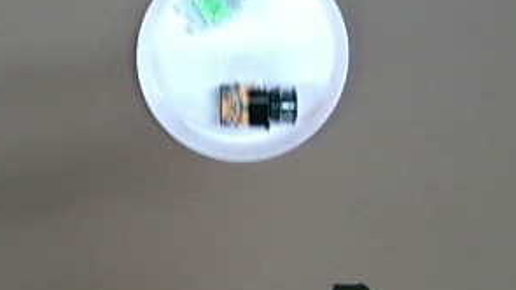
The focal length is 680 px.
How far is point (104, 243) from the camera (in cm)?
63.0
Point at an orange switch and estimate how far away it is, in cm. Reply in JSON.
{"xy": [252, 107], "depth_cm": 60.1}
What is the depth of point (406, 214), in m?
0.626
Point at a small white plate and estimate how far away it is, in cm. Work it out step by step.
Location: (313, 51)
Edges: (137, 55), (348, 55)
Apparent size = 348 - 137 = 211 px
True size ≈ 18.4 cm
Depth = focal length * true size / apparent size = 680 * 18.4 / 211 = 59.3 cm
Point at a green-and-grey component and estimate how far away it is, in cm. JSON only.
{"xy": [221, 4], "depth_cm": 56.9}
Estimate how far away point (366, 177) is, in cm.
62.2
